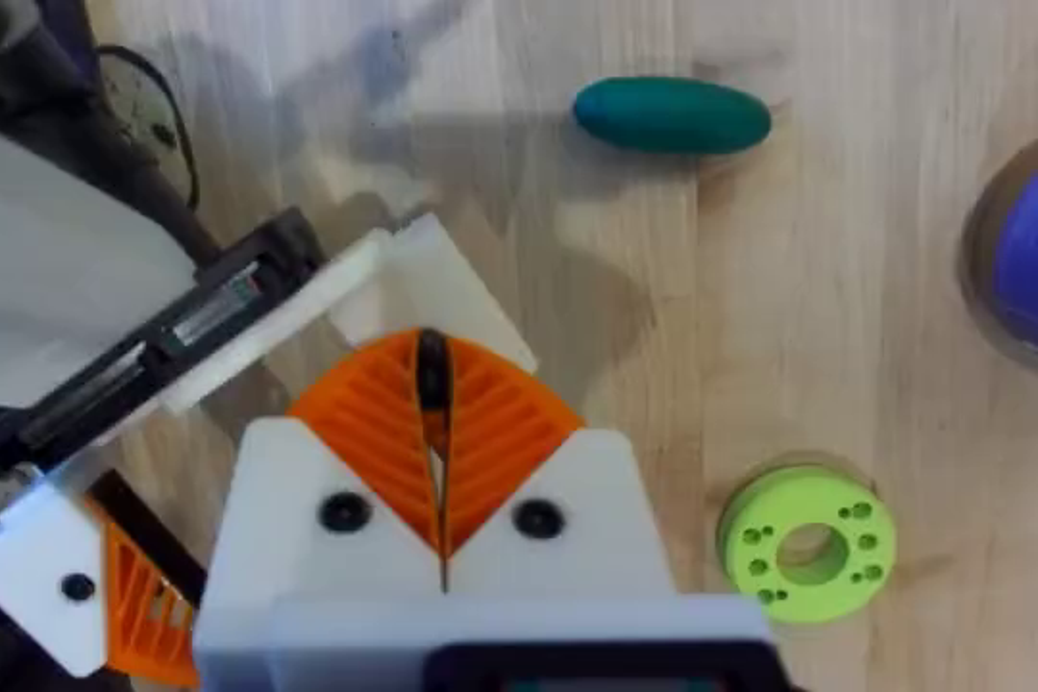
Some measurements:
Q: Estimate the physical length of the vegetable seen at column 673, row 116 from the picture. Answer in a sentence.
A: Measured end to end, the vegetable seen at column 673, row 116 is approximately 3.5 in.
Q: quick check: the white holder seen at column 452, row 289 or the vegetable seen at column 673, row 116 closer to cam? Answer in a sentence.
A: The white holder seen at column 452, row 289 and the vegetable seen at column 673, row 116 differ in depth, and the closer of them is the white holder.
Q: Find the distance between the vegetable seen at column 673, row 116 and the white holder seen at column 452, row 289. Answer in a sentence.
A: In the real scene, the vegetable seen at column 673, row 116 and the white holder seen at column 452, row 289 are separated by 7.1 in, point to point.
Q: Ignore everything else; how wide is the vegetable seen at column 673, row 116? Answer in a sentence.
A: The true width of the vegetable seen at column 673, row 116 is 1.3 in.
